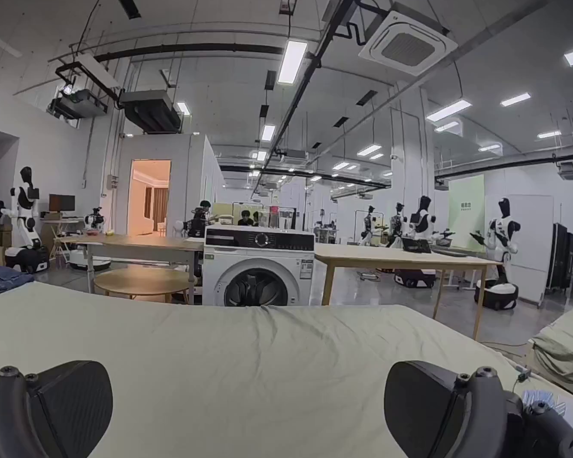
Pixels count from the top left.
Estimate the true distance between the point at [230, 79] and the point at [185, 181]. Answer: 3.53 m or so.
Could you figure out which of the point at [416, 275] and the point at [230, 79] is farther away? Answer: It would be the point at [230, 79].
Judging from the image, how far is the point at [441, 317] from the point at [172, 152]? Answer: Looks like 6.52 m.
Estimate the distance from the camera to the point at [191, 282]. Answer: It's 1.48 m away.
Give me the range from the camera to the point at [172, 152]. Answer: 5.70 m or so.
